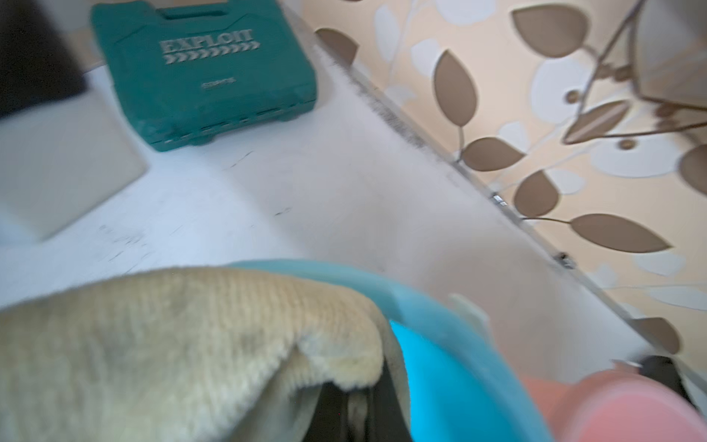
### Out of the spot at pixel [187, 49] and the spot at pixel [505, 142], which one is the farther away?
spot at pixel [505, 142]

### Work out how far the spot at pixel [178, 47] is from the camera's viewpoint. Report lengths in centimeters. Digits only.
33.5

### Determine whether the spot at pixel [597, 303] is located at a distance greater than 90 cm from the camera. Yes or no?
no

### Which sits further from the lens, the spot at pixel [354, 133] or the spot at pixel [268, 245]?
spot at pixel [354, 133]

